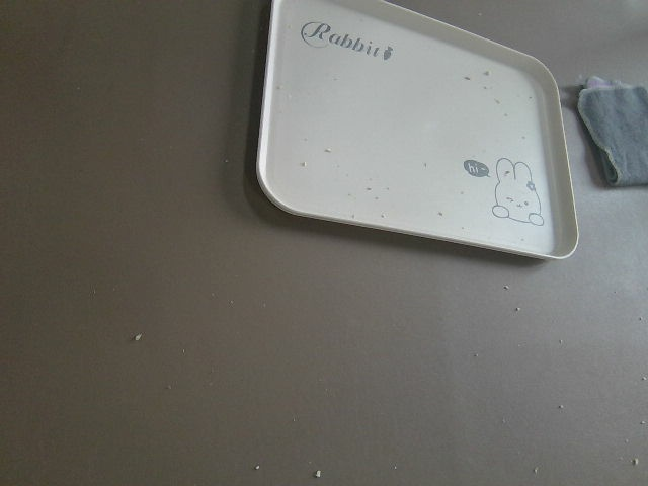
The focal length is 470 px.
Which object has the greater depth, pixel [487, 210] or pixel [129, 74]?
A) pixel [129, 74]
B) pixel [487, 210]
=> B
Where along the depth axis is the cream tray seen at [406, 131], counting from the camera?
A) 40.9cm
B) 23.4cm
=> A
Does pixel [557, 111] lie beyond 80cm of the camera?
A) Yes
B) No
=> B
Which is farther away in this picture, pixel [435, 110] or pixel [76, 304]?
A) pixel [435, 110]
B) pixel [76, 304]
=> A
